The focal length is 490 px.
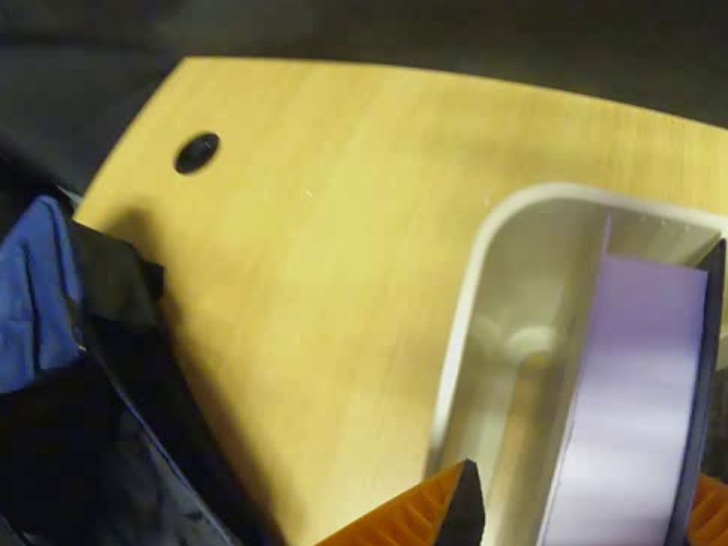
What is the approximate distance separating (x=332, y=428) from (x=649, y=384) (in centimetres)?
28.2

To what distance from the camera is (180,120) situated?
1.683 feet

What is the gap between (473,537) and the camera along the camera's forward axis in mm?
110

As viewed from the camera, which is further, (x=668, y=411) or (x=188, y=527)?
(x=188, y=527)

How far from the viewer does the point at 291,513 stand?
0.33 meters

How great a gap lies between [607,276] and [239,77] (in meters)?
0.52

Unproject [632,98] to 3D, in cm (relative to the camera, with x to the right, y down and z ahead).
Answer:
(22.0, -17.5, 34.2)

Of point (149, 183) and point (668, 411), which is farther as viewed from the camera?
point (149, 183)

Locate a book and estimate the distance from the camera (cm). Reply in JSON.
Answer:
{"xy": [614, 461], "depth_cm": 9.2}

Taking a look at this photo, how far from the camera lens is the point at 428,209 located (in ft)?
1.25

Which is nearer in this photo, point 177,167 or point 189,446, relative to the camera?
point 189,446

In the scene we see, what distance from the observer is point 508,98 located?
393mm

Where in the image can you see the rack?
[494,308]

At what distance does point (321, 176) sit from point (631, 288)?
349 millimetres

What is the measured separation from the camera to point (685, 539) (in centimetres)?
7.7

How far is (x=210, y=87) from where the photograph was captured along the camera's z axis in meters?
0.52

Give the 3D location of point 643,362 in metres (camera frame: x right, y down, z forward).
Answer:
(0.065, 0.025, 0.099)

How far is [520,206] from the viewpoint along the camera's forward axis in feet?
0.56

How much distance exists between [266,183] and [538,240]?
30.5cm
